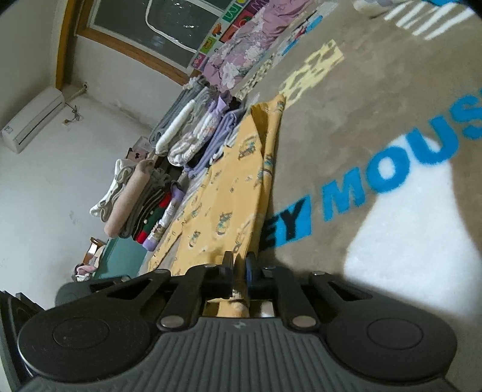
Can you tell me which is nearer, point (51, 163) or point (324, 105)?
point (324, 105)

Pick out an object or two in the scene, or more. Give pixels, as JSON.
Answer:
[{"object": "yellow garment", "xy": [223, 193]}]

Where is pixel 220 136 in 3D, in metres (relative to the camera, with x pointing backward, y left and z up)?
(-0.569, 0.046, 0.176)

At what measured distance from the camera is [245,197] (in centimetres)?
22.5

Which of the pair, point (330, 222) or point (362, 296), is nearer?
point (362, 296)

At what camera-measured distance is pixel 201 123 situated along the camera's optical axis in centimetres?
57.6

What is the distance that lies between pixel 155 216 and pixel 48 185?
64.81 inches

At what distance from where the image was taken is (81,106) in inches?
74.65

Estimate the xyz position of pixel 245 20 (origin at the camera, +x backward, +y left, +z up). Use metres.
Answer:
(-1.225, -0.051, 1.333)

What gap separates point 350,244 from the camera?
4.12 inches

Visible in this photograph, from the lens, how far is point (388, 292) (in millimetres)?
73

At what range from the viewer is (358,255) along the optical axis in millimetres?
97

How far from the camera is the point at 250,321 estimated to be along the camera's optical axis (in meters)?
0.061

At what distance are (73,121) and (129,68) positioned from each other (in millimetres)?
829

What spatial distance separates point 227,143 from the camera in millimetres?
487

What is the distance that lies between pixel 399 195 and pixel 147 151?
7.640 ft

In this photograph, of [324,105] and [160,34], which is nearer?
[324,105]

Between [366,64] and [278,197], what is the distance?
159mm
